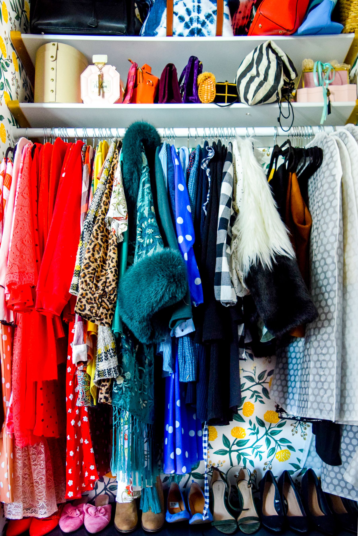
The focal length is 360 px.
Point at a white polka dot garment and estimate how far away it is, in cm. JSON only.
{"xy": [186, 231], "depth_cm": 109.8}
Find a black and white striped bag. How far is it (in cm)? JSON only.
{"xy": [264, 74], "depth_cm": 128.3}
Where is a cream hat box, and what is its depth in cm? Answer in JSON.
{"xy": [58, 73], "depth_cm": 138.9}
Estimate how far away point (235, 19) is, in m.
1.537
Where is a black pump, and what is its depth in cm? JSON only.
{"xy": [292, 504], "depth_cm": 128.0}
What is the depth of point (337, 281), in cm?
101.3
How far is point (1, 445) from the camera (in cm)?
112.5
